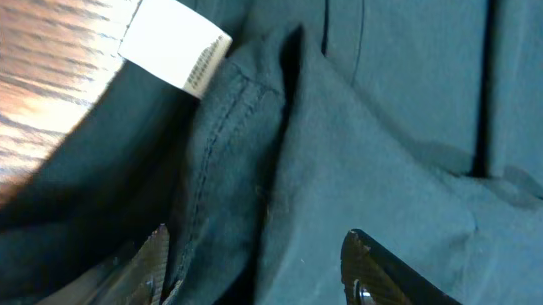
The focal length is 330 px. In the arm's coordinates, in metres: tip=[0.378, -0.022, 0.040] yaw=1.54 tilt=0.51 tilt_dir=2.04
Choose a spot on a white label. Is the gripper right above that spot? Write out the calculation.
White label: pixel (175, 42)
Spot straight below the gripper: (213, 193)
Offset right in the image: about -0.010 m
Offset up in the image: about 0.057 m
Image right, in the arm's axes = (cos(yaw), sin(yaw)) = (cos(1.54), sin(1.54)) = (0.031, 1.000)
Image up, in the arm's axes = (-sin(yaw), cos(yaw)) = (-1.000, 0.031)
Move = offset right * image right + offset up * image up = -0.010 * (0.031, 1.000) + 0.057 * (-1.000, 0.031) = (-0.057, -0.008) m
Goal = tip + move = (0.378, -0.022) + (-0.057, -0.008) = (0.321, -0.030) m
Length of the move = sqrt((-0.057)^2 + (-0.008)^2) = 0.058 m
Lined up (within 0.02 m)? 0.058 >= 0.02, so no
